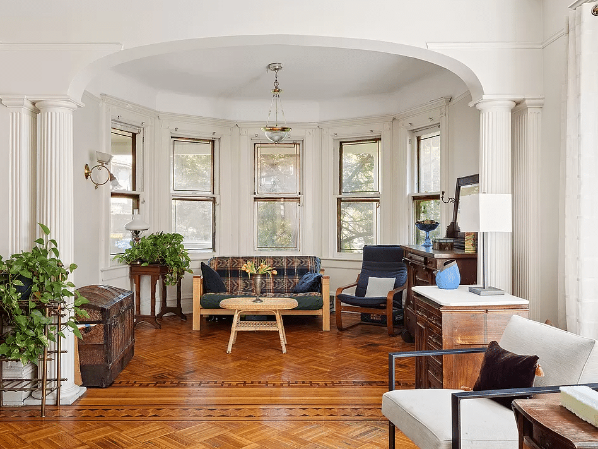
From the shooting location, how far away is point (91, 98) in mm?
5752

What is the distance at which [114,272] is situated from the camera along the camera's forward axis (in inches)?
246

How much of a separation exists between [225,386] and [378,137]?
4.49m

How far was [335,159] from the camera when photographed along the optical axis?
25.3 ft

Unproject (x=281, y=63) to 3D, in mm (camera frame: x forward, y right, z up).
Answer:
(5938, -209, 1844)

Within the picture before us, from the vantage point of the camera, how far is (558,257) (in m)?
3.59

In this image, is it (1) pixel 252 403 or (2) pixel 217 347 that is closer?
(1) pixel 252 403

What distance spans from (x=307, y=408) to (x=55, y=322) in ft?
6.23

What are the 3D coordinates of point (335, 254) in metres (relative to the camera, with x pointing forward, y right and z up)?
(7.68, 0.53, -0.45)

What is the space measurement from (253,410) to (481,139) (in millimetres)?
2569

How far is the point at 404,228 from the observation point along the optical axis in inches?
277

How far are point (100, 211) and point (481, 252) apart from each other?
426cm

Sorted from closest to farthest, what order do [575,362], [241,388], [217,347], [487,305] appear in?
[575,362] < [487,305] < [241,388] < [217,347]

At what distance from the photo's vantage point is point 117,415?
3.49 meters

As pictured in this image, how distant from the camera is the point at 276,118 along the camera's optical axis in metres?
7.71

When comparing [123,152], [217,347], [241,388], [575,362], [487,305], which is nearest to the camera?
[575,362]

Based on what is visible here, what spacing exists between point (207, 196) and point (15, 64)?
398cm

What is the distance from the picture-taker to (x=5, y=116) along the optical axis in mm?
3632

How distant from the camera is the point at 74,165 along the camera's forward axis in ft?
17.7

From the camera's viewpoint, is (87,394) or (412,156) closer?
(87,394)

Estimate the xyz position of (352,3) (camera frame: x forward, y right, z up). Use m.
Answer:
(3.80, 0.38, 1.61)

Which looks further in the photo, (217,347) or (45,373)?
(217,347)

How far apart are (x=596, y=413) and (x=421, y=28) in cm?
295
